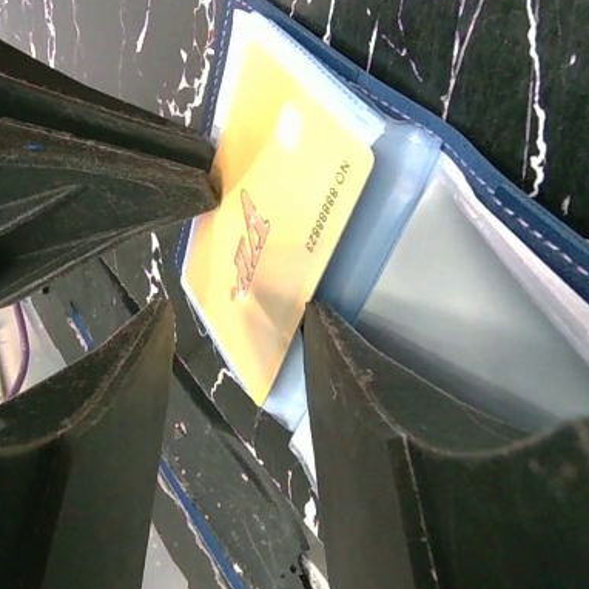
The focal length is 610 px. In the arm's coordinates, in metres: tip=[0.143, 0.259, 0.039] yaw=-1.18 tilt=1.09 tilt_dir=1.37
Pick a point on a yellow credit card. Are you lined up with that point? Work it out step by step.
Yellow credit card: pixel (292, 170)
Going straight down, the gripper lands at: (280, 302)
Gap right in the picture ≈ 0.000 m
Gap up in the picture ≈ 0.035 m
Picture right, in the arm's axes = (cos(yaw), sin(yaw)) = (cos(-1.18), sin(-1.18)) = (0.381, -0.925)
Picture up, in the arm's axes = (-sin(yaw), cos(yaw)) = (0.925, 0.381)
Move = gap right · picture right + gap up · picture up = 0.000 · (0.381, -0.925) + 0.035 · (0.925, 0.381) = (0.032, 0.013) m
New position = tip + move = (0.143, 0.259) + (0.032, 0.013) = (0.175, 0.272) m
Length of the move = √(0.032² + 0.013²) = 0.035 m
Lined up (within 0.02 m)? 0.035 ≥ 0.02, so no
